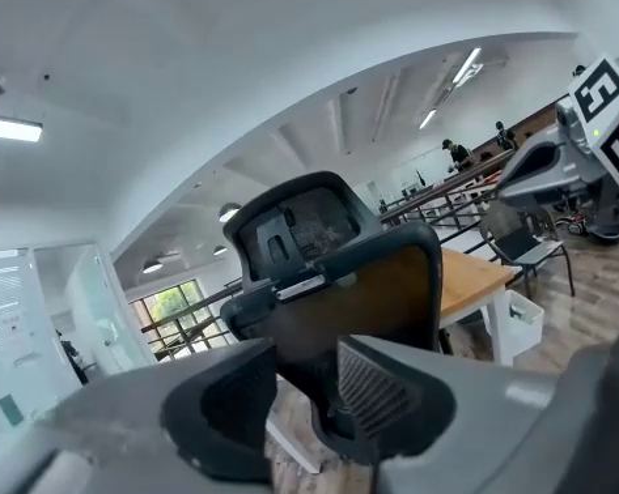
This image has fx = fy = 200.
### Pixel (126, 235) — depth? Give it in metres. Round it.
2.08 m

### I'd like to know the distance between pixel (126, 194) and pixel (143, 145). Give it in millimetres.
704 mm

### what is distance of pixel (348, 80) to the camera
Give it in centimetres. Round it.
136 cm

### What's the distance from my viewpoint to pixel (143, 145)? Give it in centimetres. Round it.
180 cm

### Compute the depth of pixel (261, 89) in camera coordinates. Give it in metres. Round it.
1.47 m

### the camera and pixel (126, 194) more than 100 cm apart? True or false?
true

